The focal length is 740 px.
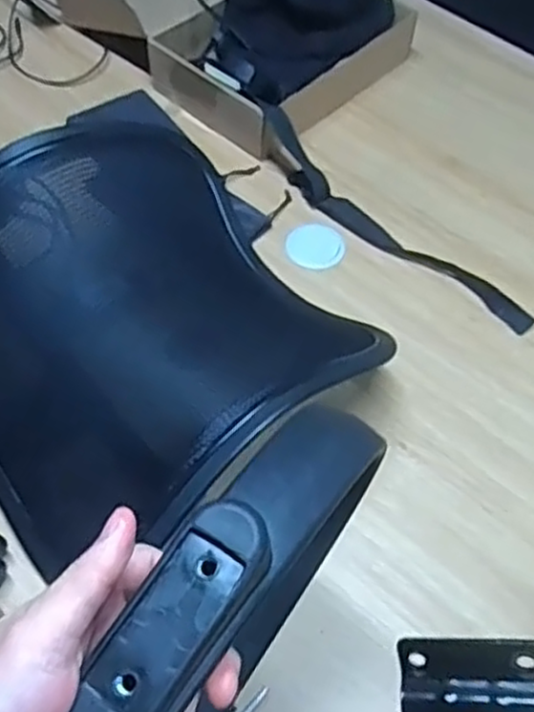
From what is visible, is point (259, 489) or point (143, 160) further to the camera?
point (143, 160)

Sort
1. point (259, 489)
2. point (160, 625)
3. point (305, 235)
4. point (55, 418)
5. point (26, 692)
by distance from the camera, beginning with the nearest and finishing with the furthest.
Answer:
point (26, 692), point (160, 625), point (259, 489), point (55, 418), point (305, 235)

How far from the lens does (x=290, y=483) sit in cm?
36.0

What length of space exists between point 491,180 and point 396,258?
188mm

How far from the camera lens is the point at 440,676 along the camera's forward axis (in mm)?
361

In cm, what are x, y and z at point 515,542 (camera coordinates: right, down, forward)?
(23.5, 17.6, 68.3)

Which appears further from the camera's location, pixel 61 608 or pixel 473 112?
pixel 473 112

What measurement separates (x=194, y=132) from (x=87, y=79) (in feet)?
0.597

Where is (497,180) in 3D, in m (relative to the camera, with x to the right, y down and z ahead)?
(0.291, -0.220, 0.947)

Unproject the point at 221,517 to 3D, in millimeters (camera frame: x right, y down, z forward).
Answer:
(-19, 66, 295)

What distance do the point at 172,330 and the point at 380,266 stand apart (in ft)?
0.852

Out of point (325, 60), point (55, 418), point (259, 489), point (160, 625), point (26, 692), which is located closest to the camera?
point (26, 692)

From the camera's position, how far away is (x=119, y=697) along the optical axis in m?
0.273

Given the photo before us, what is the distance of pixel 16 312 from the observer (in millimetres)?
748

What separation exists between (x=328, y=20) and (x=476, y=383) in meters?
0.543

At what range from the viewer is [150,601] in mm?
287

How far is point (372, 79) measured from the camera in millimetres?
1045

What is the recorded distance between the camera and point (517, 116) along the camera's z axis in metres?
1.009

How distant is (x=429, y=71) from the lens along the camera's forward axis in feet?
3.501

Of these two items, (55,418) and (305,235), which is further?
(305,235)

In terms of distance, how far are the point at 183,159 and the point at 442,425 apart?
40.4cm

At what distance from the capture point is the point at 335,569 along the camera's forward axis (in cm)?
64.3

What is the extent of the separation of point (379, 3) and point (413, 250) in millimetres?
387
